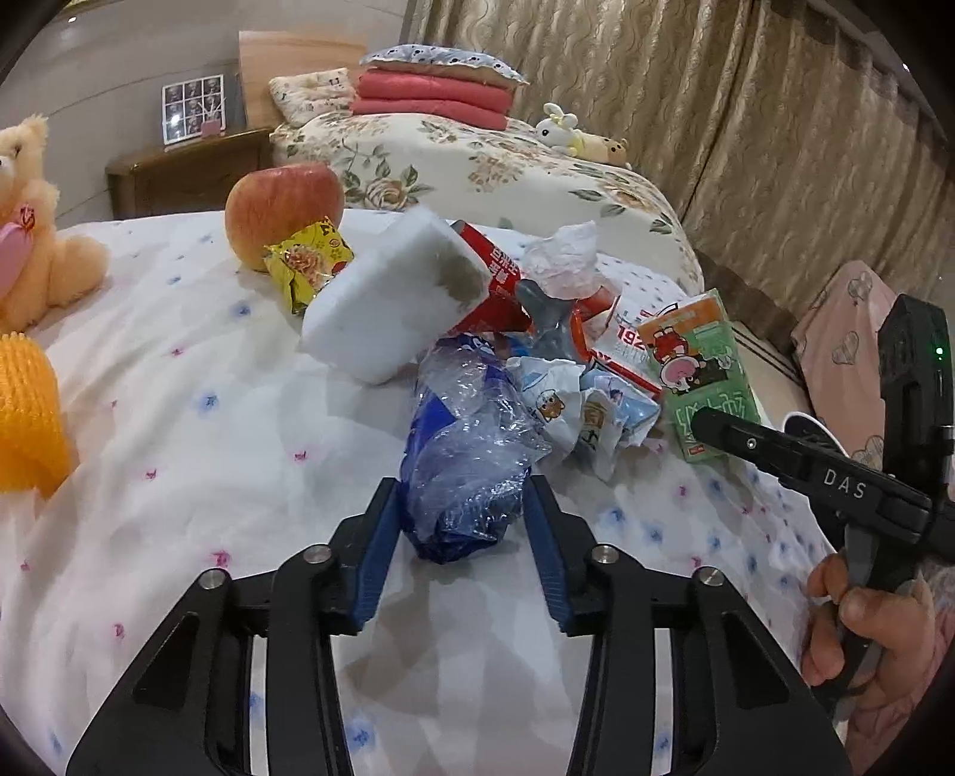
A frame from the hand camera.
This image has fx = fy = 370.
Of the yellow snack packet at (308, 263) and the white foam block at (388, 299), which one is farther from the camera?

the yellow snack packet

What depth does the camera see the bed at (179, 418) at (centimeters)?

roughly 14.1 centimeters

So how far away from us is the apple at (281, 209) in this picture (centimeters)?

roughly 19.7 centimeters

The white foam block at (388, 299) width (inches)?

roughly 1.9 inches

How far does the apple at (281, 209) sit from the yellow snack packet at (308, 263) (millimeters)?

roughly 57 millimeters

